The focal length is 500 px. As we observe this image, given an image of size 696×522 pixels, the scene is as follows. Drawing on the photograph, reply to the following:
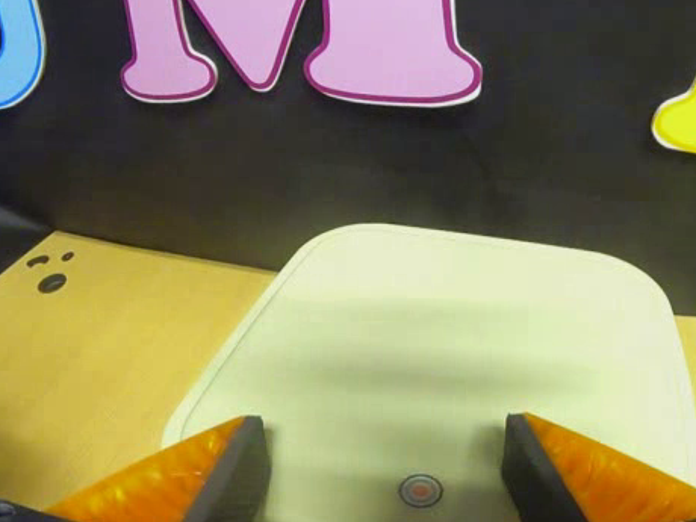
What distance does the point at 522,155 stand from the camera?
394mm

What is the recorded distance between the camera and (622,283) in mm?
221

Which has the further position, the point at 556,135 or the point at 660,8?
the point at 556,135

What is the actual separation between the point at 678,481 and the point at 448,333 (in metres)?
0.128

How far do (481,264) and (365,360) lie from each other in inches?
3.61

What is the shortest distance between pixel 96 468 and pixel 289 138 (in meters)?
0.436

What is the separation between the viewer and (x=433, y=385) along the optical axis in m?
0.185

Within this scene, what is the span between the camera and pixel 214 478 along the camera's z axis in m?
0.112

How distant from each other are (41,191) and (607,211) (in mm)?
796

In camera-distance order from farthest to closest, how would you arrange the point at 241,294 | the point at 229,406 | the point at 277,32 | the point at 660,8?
1. the point at 241,294
2. the point at 277,32
3. the point at 660,8
4. the point at 229,406

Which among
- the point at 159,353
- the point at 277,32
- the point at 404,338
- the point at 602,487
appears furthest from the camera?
the point at 159,353

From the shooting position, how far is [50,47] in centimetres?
41.5

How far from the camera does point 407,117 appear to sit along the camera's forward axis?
0.395 metres

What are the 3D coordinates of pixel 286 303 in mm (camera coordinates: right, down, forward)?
(-30, 24, 236)

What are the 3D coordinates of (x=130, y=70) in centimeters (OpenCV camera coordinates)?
(-22.2, -21.2, 41.9)

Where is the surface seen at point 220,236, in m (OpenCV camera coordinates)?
(-0.173, -0.035, 0.641)

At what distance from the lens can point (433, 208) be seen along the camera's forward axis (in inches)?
18.67

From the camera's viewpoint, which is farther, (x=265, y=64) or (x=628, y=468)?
(x=265, y=64)

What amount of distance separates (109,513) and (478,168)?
0.407 meters

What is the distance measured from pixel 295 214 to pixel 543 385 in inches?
16.23

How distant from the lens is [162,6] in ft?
1.166

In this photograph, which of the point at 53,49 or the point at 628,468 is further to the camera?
the point at 53,49

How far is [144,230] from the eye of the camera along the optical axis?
0.694 m
